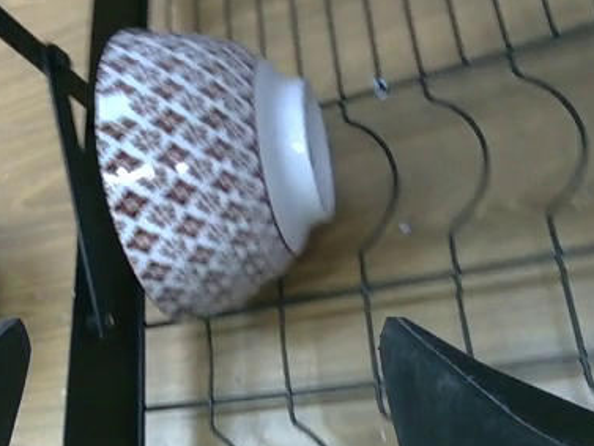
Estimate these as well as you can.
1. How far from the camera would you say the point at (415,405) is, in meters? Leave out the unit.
0.124
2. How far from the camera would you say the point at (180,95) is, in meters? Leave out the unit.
0.199
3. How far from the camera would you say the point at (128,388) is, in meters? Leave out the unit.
0.249
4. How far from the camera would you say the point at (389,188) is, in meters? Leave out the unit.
0.287
